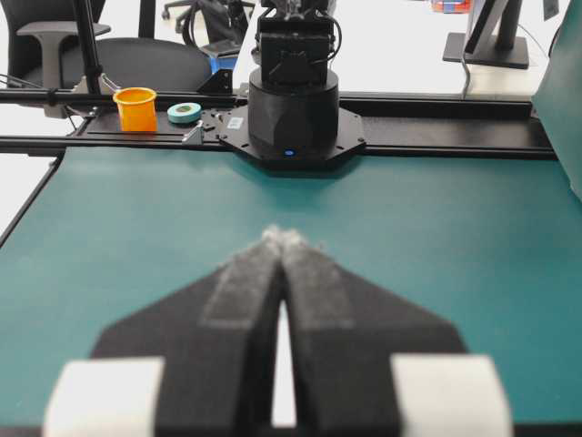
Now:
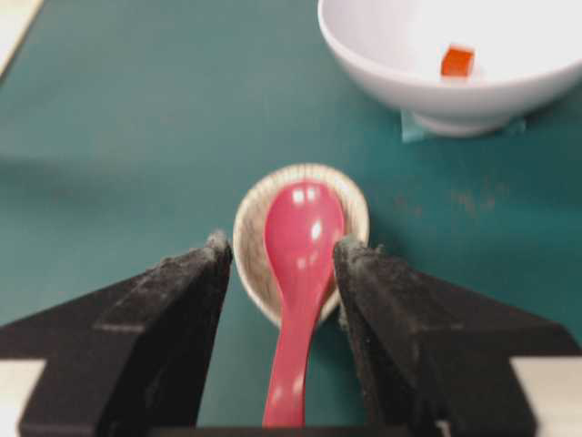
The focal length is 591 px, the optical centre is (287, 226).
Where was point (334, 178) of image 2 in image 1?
out of view
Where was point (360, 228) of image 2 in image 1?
out of view
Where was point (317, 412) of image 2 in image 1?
out of view
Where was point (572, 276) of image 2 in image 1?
out of view
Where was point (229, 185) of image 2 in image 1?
out of view
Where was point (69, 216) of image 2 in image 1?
out of view
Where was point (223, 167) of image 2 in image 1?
out of view
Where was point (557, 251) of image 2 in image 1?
out of view
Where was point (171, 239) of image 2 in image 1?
out of view
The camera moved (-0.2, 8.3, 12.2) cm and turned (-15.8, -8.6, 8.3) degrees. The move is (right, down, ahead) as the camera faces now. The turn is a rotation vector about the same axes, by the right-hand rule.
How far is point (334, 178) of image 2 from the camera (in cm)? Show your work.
Same point in image 1: out of view, so can't triangulate
Depth ≈ 29.2 cm
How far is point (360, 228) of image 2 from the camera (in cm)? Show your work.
Same point in image 1: out of view, so can't triangulate
Depth ≈ 26.7 cm
